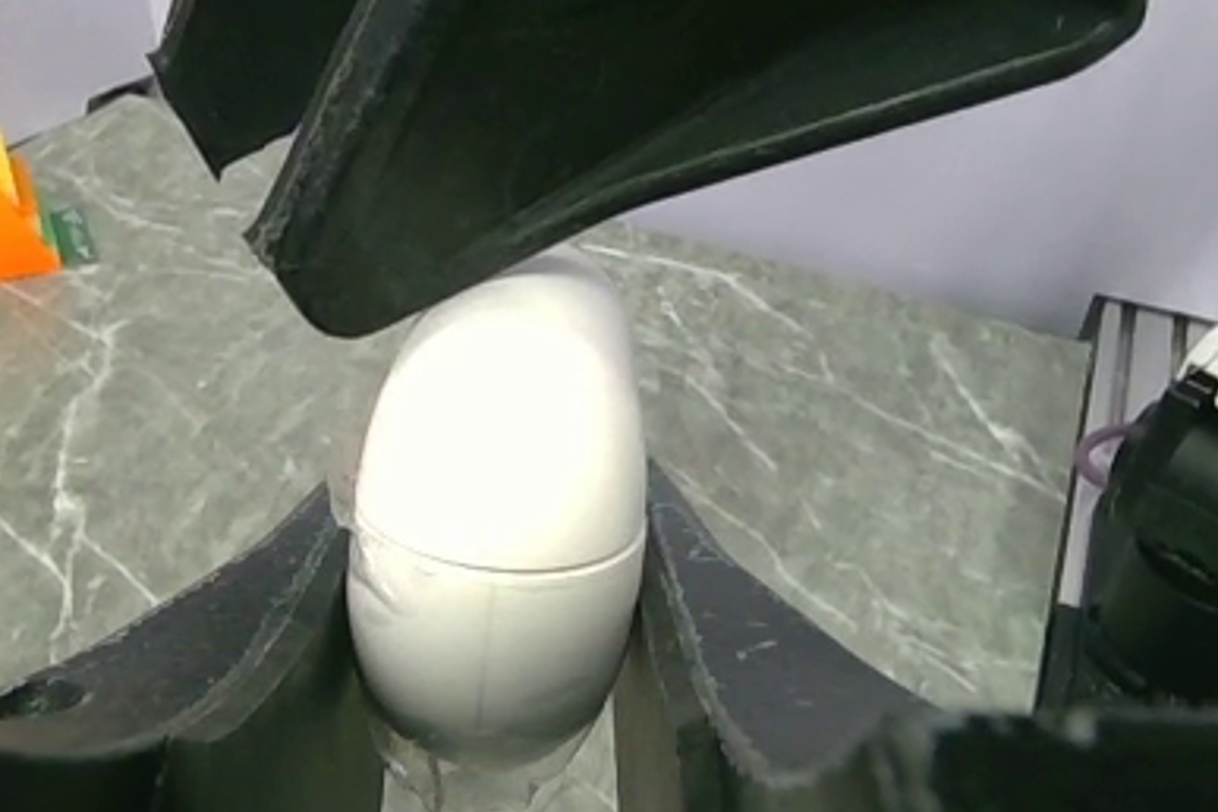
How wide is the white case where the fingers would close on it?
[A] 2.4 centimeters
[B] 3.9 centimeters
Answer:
[A] 2.4 centimeters
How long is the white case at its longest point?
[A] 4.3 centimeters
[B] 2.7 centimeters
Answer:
[A] 4.3 centimeters
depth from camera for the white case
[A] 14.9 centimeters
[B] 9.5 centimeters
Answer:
[B] 9.5 centimeters
